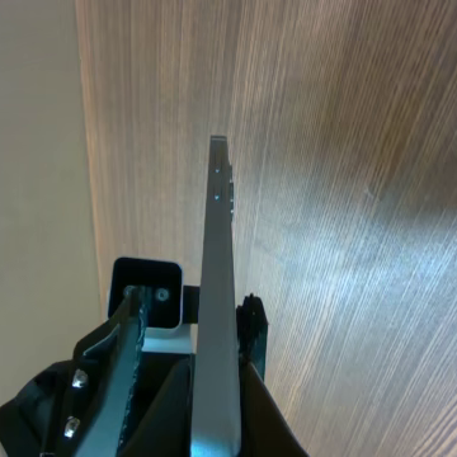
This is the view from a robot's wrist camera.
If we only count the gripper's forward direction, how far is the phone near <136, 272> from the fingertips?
About 14.0 cm along the axis.
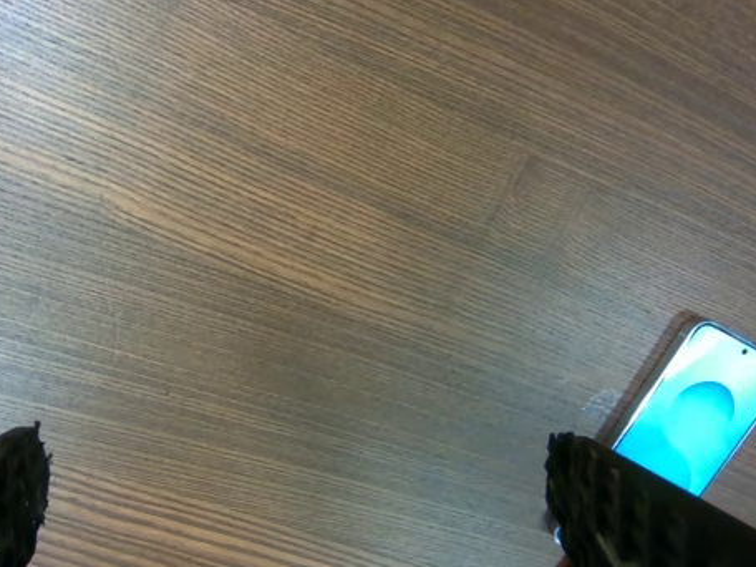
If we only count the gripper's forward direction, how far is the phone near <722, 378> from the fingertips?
About 15.8 cm along the axis.
